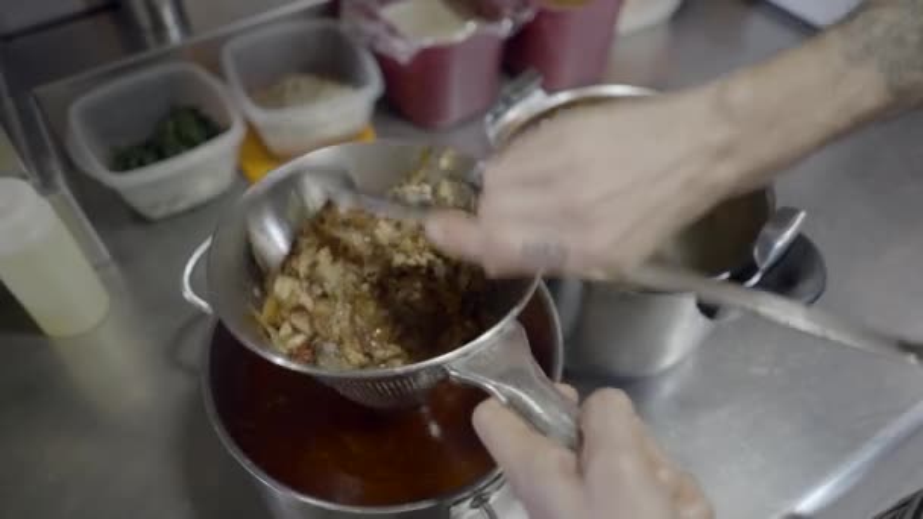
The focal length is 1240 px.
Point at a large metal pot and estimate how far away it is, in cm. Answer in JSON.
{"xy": [647, 313], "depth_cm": 98.1}
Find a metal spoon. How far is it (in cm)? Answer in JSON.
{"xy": [310, 202], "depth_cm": 101.9}
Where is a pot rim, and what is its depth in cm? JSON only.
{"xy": [366, 510], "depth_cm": 90.6}
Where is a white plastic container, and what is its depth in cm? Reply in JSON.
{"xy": [137, 123], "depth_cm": 124.3}
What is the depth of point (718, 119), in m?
0.894
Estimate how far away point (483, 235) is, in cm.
86.4
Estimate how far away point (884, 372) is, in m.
1.100
